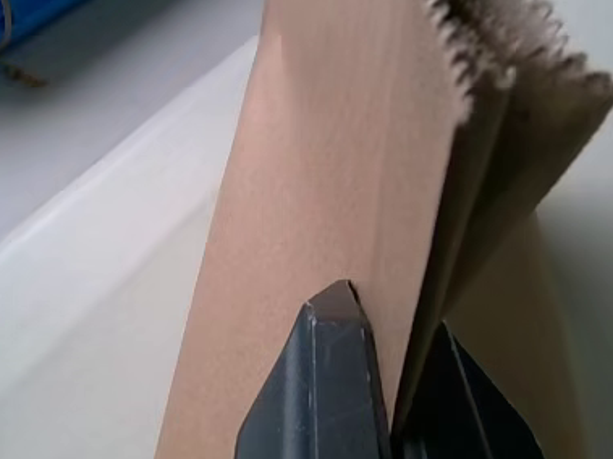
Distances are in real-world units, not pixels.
Pixel <164, 33> and pixel <59, 147> sit about 4 inches from each other.
Seen from the camera, pixel <10, 73> lies at a depth of 12 inches.
Pixel <59, 147> sits 11 inches from the camera.
Between pixel <312, 353> and pixel <164, 33>, the object deeper in the scene is pixel <164, 33>.
From where the picture was taken, pixel <28, 223> is about 10 inches away.
Between pixel <484, 393> and pixel <207, 41>, the one that comes first in depth is pixel <484, 393>.
